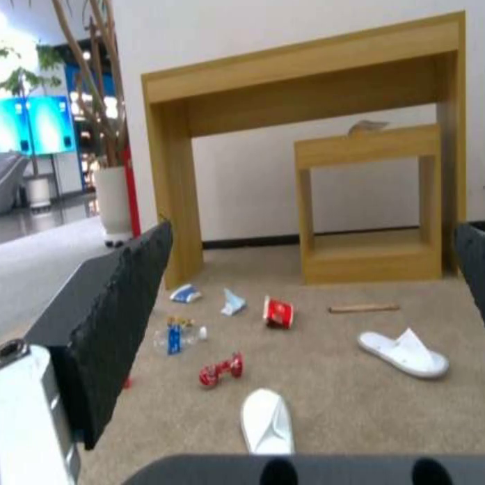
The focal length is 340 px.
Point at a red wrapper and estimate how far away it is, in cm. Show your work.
Location: (279, 313)
Endpoints: (263, 310), (293, 314)
Apparent size = √((293 − 263)² + (314 − 310)²) = 30 px
Real size ≈ 10.6 cm
Depth = focal length × real size / apparent size = 340 × 10.6 / 30 = 120.1 cm
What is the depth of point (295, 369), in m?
0.947
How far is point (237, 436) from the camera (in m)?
0.751
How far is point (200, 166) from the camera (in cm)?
221.9
